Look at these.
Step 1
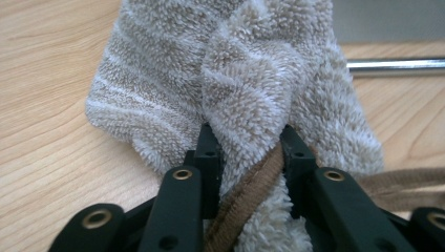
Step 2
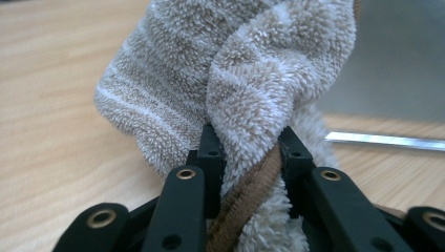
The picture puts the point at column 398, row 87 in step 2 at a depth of 195 millimetres.
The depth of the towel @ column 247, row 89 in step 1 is 85 millimetres.
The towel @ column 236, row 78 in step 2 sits 89 millimetres from the camera.
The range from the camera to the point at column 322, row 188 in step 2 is 64 millimetres.
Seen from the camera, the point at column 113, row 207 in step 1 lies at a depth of 61 millimetres.
